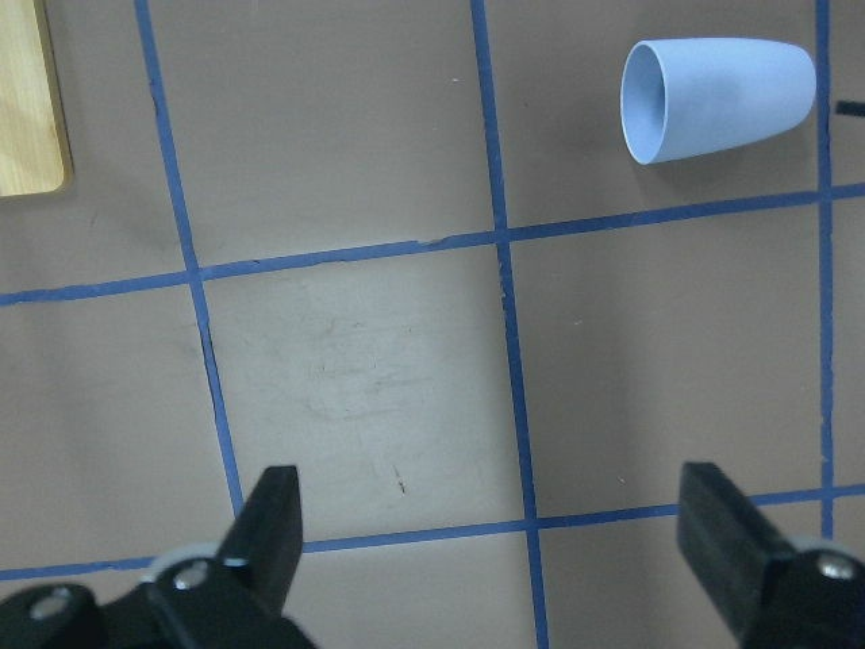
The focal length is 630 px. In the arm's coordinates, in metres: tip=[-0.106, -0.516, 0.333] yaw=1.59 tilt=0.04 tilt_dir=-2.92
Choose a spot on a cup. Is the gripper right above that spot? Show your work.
Cup: pixel (698, 95)
Where the gripper would land: (472, 301)
Offset right in the image ≈ 0.138 m
Offset up in the image ≈ 0.136 m
Image right, in the arm's axes = (cos(yaw), sin(yaw)) = (cos(1.59), sin(1.59)) = (-0.019, 1.000)
Image up, in the arm's axes = (-sin(yaw), cos(yaw)) = (-1.000, -0.019)
Move = offset right · image right + offset up · image up = 0.138 · (-0.019, 1.000) + 0.136 · (-1.000, -0.019) = (-0.139, 0.135) m
New position = tip + move = (-0.106, -0.516) + (-0.139, 0.135) = (-0.245, -0.381) m
Length of the move = √((-0.139)² + 0.135²) = 0.194 m
Lined up (within 0.02 m)? 0.194 ≥ 0.02, so no
